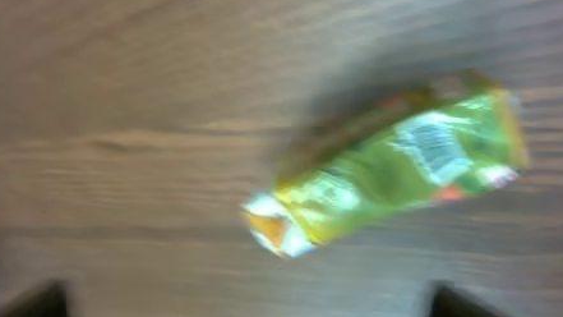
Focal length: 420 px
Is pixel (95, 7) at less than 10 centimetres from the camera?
no
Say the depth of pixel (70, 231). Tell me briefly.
31.7 centimetres.
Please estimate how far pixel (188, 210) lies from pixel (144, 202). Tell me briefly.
3.5 centimetres
